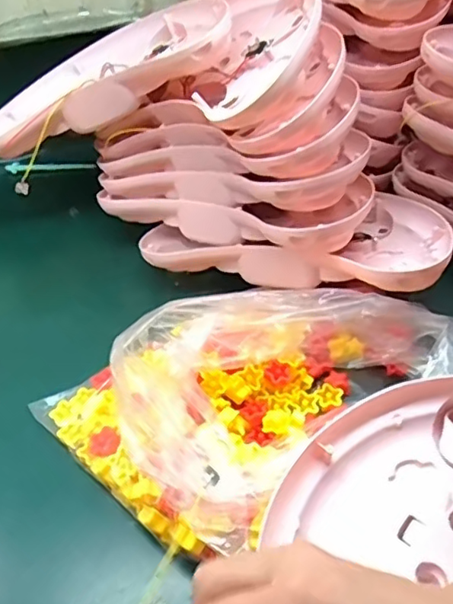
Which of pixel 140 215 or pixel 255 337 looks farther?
pixel 140 215

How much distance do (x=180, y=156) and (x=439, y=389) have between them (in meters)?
0.377

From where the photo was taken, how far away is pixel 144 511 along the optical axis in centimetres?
46.1

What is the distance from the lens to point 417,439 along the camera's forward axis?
1.573 ft

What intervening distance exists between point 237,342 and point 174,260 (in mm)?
163

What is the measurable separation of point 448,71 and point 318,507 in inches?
17.90

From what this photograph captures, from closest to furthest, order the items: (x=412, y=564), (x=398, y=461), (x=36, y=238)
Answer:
(x=412, y=564) < (x=398, y=461) < (x=36, y=238)

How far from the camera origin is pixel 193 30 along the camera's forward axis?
2.343 ft

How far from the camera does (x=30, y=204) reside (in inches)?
31.53

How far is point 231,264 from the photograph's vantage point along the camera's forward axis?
2.094 feet

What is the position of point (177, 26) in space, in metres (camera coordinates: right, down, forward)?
(-0.063, -0.354, 0.729)

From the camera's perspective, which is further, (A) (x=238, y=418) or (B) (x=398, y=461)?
(A) (x=238, y=418)

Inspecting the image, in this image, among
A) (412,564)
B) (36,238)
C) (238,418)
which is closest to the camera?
(412,564)

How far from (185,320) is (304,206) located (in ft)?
0.536

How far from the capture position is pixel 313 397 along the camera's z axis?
548 mm

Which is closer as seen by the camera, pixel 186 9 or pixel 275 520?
pixel 275 520

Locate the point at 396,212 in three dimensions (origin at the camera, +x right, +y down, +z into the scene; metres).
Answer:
(0.203, -0.108, 0.692)

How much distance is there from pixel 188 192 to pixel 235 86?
127mm

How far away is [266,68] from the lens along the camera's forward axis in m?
0.595

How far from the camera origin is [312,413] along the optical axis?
21.24 inches

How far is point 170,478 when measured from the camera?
16.92 inches

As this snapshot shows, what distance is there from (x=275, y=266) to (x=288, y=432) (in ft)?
0.613

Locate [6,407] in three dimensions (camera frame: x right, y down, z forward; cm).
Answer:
(-23.0, 10.9, 60.5)
